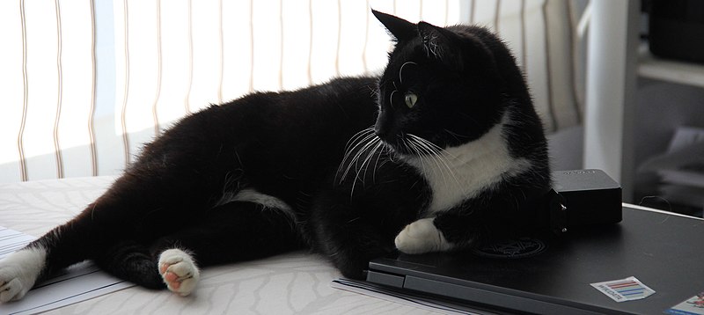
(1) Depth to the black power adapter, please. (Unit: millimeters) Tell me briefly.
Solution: The black power adapter sits about 1164 mm away.
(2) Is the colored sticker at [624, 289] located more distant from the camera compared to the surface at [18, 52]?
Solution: no
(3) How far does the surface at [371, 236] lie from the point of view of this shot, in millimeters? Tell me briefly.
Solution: I'd estimate 1140 mm.
